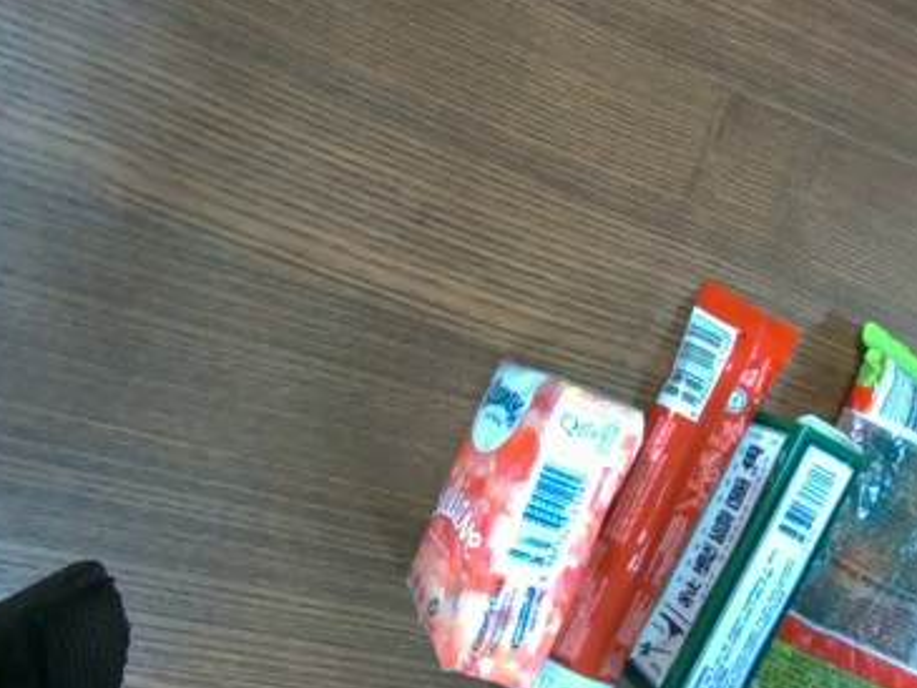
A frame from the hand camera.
**From the camera's view, the space between the red stick packet at x=739, y=342 and the orange-and-white packet at x=556, y=438 lies on which side of the red stick packet at x=739, y=342, right or left?**
Left.

**If the orange-and-white packet at x=556, y=438 were moved halfway toward the red stick packet at x=739, y=342, would it then be left of the red stick packet at x=739, y=342 in the camera's view?**
Yes.

